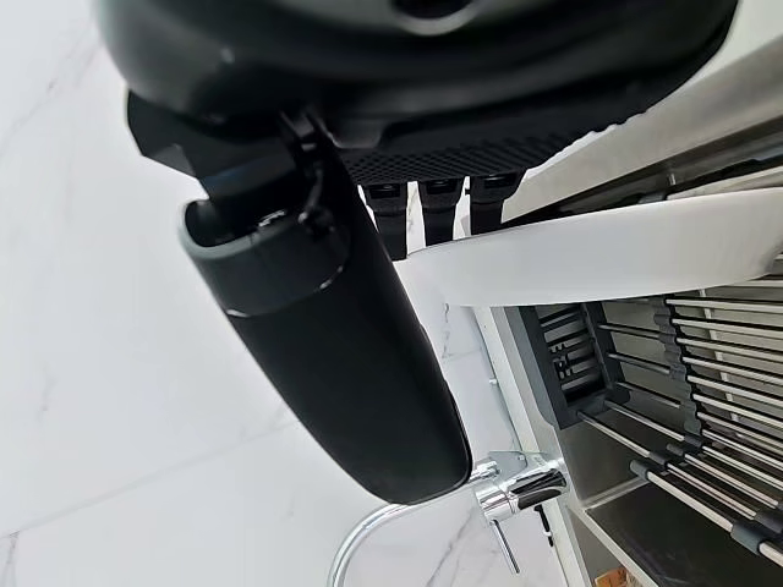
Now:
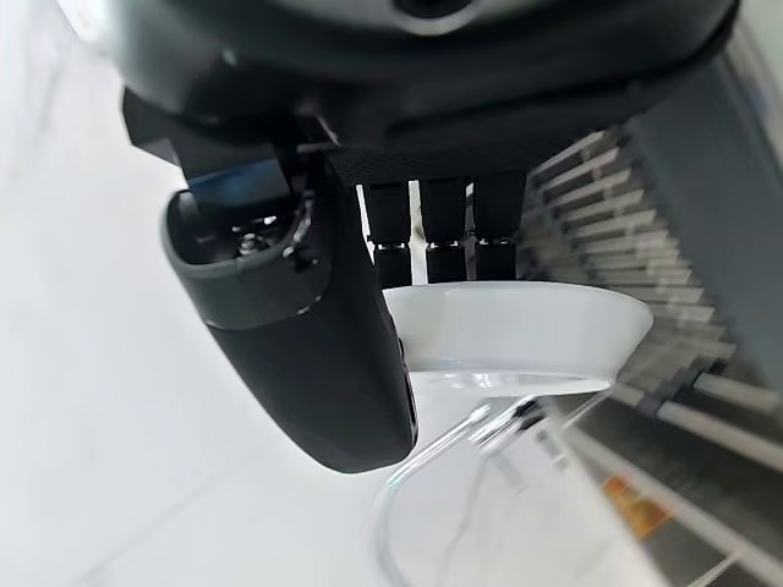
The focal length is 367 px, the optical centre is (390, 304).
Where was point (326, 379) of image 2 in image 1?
on the gripper
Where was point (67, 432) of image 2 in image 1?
[56, 374]
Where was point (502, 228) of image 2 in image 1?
moved
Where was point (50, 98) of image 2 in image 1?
hidden
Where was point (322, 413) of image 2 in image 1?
on the gripper
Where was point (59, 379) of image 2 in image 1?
[61, 316]
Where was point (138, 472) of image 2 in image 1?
[120, 435]
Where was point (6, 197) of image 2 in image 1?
[54, 111]
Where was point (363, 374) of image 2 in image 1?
on the gripper
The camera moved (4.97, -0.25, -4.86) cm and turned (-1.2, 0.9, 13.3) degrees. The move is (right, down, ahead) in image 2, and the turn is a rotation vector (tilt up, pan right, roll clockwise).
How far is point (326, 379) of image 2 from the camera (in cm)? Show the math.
Same point in image 1: it moves with the camera, so can't triangulate
Depth by eye: about 7.4 cm
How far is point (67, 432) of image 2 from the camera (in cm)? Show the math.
Same point in image 1: (56, 374)
Lens distortion: small
Corrected for the turn = (56, 374) rotated by (1.2, -0.9, -13.3) degrees = (72, 443)
Parallax in y = 443 - 432 = 11 px
Pixels from centre = 443 - 304 = 139 px
Depth = (focal length * move down - pixels from centre * move ahead) / parallax = (367 * (-0.25) - 139 * (-4.86)) / 11 = (-91.75 - (-675.54)) / 11 = 583.79 / 11 = 53.1 cm
